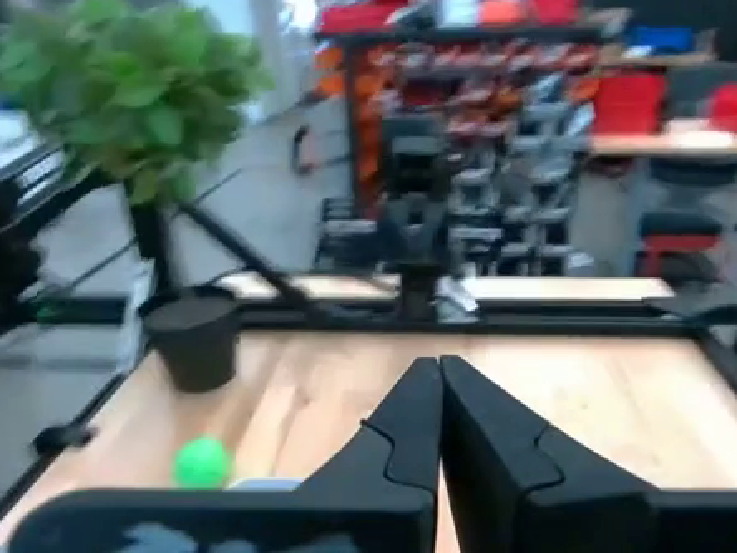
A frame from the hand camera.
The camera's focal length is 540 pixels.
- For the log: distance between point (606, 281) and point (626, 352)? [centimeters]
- 19.3 cm
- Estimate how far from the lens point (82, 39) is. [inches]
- 17.2 in
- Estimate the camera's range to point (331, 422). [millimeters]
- 580 mm
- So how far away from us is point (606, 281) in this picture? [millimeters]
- 837 mm
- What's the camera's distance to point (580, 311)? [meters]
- 0.748 m
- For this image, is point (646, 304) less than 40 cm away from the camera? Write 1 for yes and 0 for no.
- 0
